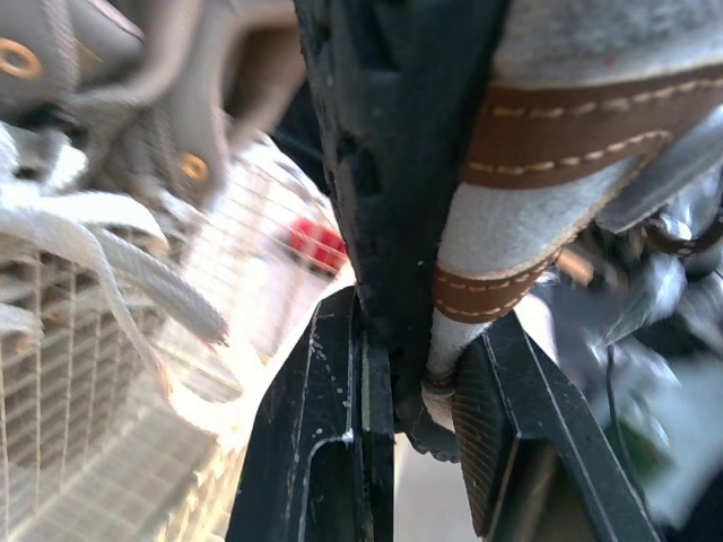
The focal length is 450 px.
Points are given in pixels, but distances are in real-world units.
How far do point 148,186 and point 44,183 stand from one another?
50 mm

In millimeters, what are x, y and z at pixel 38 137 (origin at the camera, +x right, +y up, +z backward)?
(-76, 31, -103)

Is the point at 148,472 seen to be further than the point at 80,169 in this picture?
Yes

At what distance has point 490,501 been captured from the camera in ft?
0.212

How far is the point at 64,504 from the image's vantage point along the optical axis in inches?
8.63

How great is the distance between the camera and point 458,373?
0.247 feet

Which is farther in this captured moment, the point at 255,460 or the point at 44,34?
the point at 44,34

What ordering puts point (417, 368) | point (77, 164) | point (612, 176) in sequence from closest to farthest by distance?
point (612, 176) < point (417, 368) < point (77, 164)

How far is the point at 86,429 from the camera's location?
0.732 ft

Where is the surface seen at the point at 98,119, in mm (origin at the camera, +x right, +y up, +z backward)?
(-70, 40, -116)

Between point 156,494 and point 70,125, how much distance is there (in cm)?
20.7

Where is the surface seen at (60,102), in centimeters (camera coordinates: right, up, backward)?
(-7.2, 4.0, -10.4)

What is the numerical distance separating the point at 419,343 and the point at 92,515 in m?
0.235

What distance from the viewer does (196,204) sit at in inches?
6.56

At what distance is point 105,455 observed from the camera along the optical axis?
0.247 metres

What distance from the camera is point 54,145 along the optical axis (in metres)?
0.105

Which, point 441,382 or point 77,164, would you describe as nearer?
point 441,382

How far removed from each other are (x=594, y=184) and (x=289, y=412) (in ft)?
0.156

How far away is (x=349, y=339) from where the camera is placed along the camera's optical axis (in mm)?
68

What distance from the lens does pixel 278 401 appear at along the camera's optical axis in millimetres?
63

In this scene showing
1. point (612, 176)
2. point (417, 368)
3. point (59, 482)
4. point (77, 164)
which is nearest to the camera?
point (612, 176)

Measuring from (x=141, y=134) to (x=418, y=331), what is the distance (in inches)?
4.78
